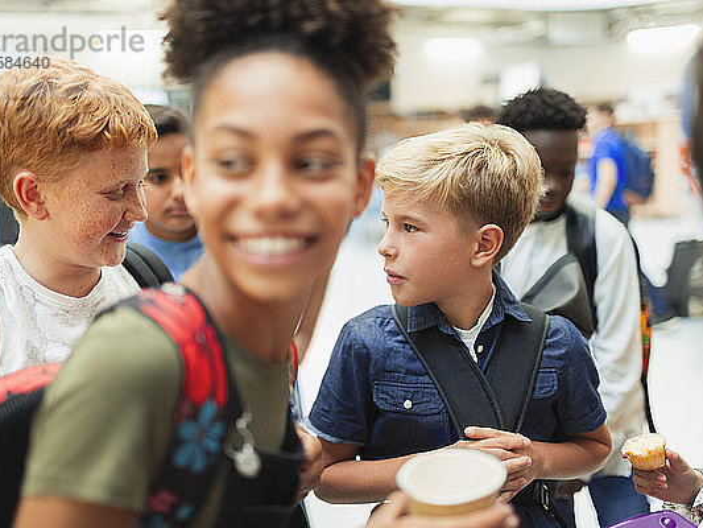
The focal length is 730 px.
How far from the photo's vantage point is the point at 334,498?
143 centimetres

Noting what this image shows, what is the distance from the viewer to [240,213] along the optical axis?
77cm

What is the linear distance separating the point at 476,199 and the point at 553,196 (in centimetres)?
87

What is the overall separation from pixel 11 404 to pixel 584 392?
110cm

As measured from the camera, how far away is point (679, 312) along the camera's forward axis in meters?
5.41

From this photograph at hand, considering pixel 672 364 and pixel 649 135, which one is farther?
pixel 649 135

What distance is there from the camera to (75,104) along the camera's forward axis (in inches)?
53.7

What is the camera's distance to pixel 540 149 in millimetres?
2348

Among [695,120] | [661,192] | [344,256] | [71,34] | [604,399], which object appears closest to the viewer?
[695,120]

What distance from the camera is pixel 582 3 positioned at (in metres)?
12.8

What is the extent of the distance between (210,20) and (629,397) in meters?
1.84

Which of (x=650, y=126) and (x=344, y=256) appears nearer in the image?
(x=344, y=256)

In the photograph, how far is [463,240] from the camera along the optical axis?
4.96ft

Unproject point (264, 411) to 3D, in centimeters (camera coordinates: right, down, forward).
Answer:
(-10, 16, 81)

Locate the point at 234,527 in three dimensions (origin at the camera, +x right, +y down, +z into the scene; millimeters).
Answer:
(-121, 272, 752)

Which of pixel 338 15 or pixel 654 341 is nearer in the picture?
pixel 338 15

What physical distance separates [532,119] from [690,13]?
12.4 m

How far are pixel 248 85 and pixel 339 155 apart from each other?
12 cm

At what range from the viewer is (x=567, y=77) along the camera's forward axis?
14958mm

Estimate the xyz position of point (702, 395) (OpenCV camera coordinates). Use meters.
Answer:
(1.96, 0.73, 4.08)

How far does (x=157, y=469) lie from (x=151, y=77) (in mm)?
3816

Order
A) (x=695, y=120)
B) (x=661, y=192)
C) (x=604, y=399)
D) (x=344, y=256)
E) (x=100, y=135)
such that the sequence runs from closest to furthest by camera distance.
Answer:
(x=695, y=120) → (x=100, y=135) → (x=604, y=399) → (x=344, y=256) → (x=661, y=192)

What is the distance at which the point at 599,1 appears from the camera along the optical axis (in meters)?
12.6
